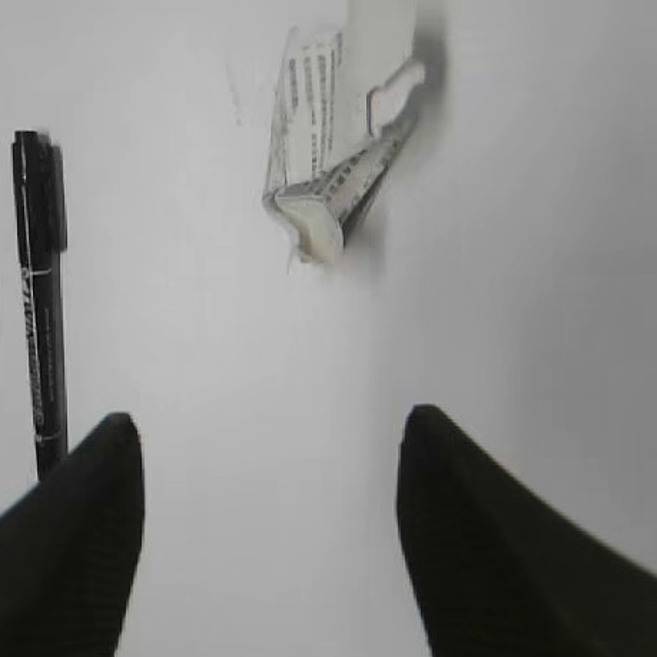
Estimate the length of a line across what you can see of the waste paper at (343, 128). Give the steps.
True size ≈ 4.6 cm
Edges: (272, 116), (408, 139)
Apparent size = √((408 − 272)² + (139 − 116)²) = 138 px
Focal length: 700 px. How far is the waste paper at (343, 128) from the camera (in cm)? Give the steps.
Depth = focal length × true size ÷ apparent size = 700 × 4.6 ÷ 138 = 23.3 cm
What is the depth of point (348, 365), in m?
0.25
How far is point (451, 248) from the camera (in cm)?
23.7
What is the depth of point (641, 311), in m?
0.23
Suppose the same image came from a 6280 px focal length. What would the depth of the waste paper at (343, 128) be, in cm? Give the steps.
Depth = focal length × true size ÷ apparent size = 6280 × 4.6 ÷ 138 = 209.3 cm
